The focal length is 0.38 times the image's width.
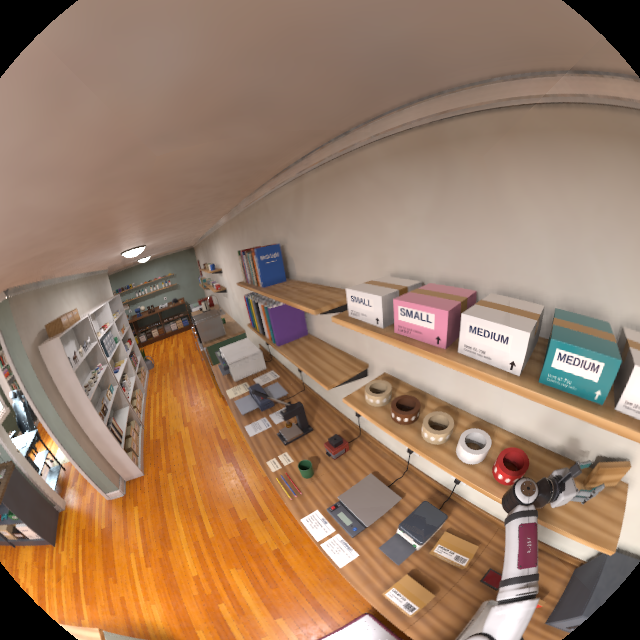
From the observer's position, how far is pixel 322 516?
878 millimetres

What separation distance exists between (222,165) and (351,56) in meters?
0.712

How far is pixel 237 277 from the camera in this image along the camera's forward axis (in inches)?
104.34

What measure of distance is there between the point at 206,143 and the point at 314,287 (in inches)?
31.68

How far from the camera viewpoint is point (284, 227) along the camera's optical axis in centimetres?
133.9

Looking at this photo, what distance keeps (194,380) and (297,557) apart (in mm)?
3421

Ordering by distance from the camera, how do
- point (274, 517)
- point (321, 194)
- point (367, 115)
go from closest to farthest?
point (367, 115), point (321, 194), point (274, 517)

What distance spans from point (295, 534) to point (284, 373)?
144.2 centimetres

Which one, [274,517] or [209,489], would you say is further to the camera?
[209,489]

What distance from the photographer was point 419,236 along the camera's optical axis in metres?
0.659

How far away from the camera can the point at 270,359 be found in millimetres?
2429

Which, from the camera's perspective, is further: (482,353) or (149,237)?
(149,237)

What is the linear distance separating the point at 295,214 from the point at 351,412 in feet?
3.883

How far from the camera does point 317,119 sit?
21.41 inches

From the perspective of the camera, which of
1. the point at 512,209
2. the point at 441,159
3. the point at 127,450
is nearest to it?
the point at 512,209

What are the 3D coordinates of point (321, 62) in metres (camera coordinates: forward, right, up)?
(0.271, 0.003, 0.488)

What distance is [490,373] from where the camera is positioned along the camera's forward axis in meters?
0.369

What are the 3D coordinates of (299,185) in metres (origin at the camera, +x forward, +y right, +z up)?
(1.072, -0.102, 0.668)

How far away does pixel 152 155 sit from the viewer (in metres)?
0.476

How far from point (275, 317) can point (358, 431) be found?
0.855 metres

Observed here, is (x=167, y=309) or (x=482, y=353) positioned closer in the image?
(x=482, y=353)

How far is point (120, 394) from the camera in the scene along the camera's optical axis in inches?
93.20

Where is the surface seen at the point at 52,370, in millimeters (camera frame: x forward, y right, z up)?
(1200, -2473, -467)
